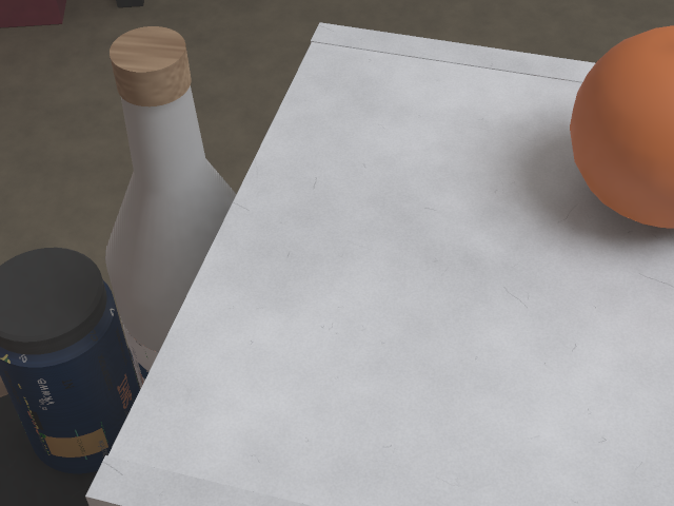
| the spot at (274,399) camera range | 31.9 centimeters |
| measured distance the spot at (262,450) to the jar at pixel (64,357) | 25.7 centimeters |
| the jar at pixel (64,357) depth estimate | 53.3 centimeters |
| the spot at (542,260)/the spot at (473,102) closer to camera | the spot at (542,260) |
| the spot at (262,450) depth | 30.6 centimeters |
